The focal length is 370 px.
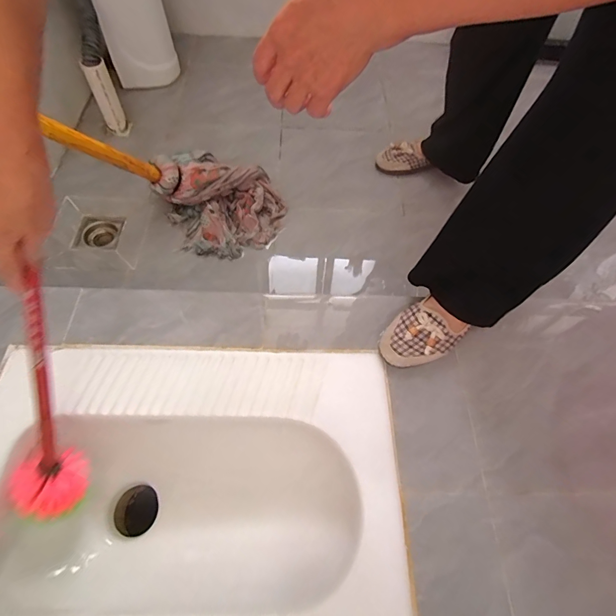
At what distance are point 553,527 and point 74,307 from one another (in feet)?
2.444

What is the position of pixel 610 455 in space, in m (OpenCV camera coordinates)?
(0.420, 0.205, 0.513)

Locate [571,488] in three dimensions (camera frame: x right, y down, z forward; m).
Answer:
(0.352, 0.242, 0.494)

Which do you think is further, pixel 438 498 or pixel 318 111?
pixel 438 498

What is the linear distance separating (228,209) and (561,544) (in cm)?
81.4

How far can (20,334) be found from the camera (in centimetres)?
56.7

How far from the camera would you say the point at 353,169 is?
0.968 m

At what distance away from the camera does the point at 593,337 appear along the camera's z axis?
59.8 centimetres

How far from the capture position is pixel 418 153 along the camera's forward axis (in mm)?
928

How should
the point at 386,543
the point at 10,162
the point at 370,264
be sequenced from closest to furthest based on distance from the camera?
the point at 10,162 → the point at 386,543 → the point at 370,264

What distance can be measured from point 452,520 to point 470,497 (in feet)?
0.128

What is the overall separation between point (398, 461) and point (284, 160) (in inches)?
30.78

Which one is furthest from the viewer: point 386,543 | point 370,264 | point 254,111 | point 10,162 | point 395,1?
point 254,111

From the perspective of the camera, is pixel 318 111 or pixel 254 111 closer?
pixel 318 111

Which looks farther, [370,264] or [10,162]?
[370,264]

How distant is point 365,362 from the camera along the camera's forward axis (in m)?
0.562

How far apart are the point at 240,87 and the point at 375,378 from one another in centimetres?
100.6

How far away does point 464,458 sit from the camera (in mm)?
499

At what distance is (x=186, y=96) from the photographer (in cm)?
110.6

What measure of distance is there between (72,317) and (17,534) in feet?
0.988

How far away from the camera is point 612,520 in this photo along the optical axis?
1.560 ft

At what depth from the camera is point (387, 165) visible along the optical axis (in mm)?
939

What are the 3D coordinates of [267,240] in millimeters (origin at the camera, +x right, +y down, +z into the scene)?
(-90, -148, 812)
